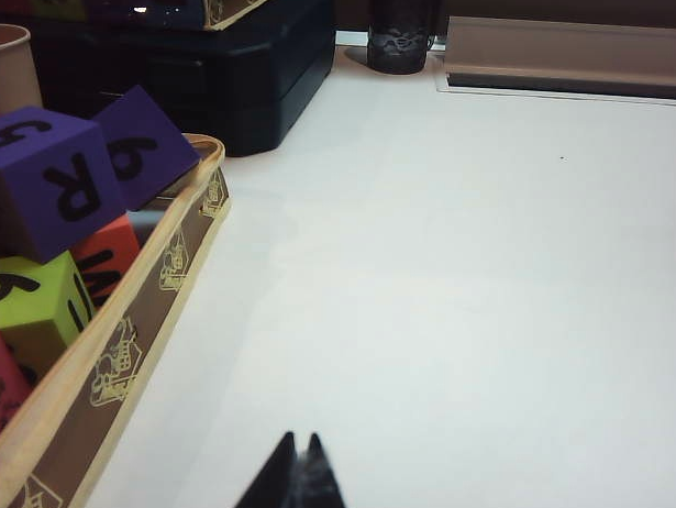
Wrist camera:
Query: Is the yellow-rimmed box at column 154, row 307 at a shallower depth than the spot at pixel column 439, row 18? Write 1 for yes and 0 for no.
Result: 1
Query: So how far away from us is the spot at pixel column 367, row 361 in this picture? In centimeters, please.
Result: 25.9 centimeters
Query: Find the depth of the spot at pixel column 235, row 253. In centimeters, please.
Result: 32.9 centimeters
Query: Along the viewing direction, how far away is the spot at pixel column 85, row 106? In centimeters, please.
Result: 43.4 centimeters
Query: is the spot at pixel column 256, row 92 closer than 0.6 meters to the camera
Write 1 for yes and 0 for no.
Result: 1
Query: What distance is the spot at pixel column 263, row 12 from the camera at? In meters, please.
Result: 0.466 meters
